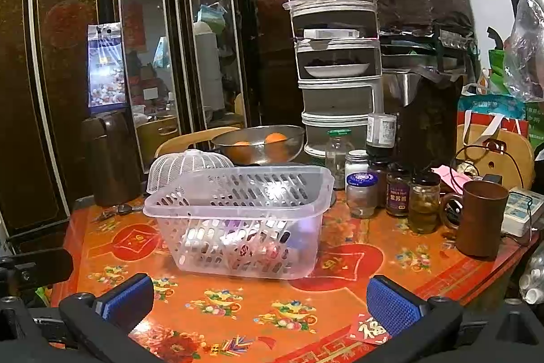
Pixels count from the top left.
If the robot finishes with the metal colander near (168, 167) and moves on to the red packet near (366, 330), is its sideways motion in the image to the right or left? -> right
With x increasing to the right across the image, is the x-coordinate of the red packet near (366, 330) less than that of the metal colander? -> no
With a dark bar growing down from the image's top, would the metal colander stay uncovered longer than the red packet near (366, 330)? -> no
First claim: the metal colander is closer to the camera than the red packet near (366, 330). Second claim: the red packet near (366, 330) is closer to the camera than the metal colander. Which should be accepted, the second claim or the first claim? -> the second claim
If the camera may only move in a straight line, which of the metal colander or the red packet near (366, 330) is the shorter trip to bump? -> the red packet
